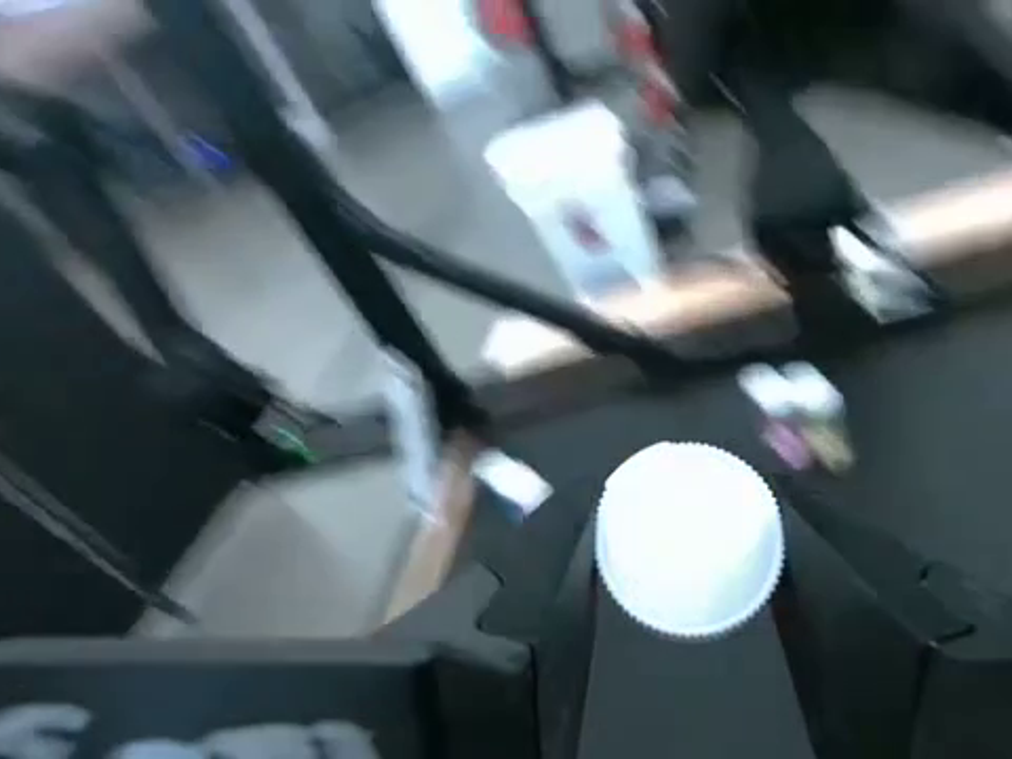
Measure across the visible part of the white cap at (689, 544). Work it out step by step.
Physical size ≈ 2.6 cm
Endpoints: (689, 443), (689, 637)
Size in pixels = 637 − 443 = 194 px
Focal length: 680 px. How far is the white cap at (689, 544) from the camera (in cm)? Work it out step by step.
Distance from the camera = focal length × physical size ÷ size in pixels = 680 × 2.6 ÷ 194 = 9.1 cm
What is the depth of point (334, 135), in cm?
512.3
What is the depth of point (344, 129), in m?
5.139
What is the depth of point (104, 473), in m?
1.746
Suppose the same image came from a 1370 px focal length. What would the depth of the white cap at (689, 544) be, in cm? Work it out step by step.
Distance from the camera = focal length × physical size ÷ size in pixels = 1370 × 2.6 ÷ 194 = 18.4 cm
